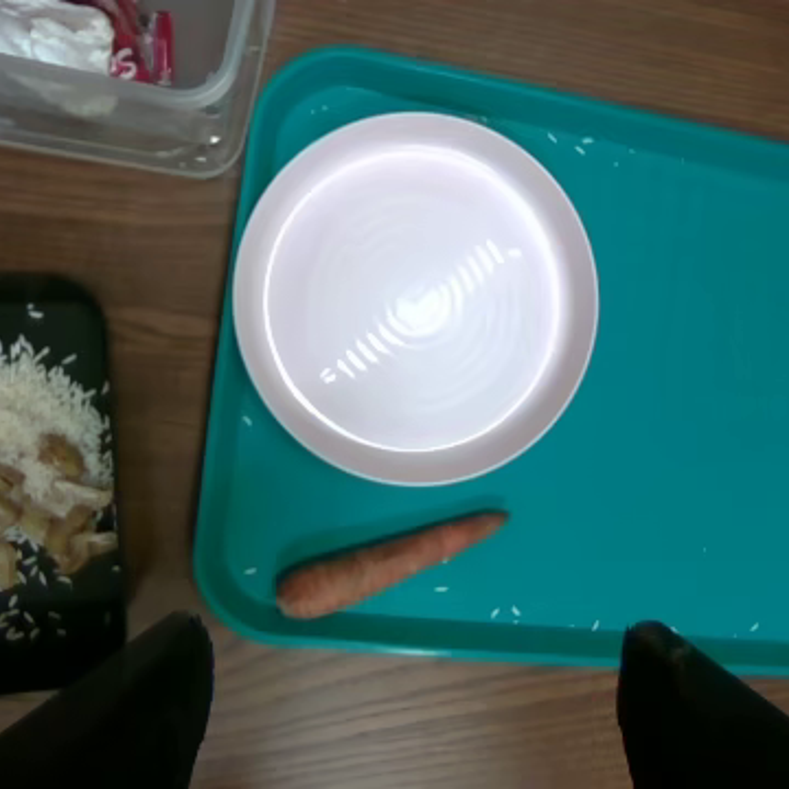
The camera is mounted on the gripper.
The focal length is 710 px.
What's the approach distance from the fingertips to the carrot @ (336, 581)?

roughly 0.210m

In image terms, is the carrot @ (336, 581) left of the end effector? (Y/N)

Y

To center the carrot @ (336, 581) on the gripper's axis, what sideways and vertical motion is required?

left by 0.041m; down by 0.169m

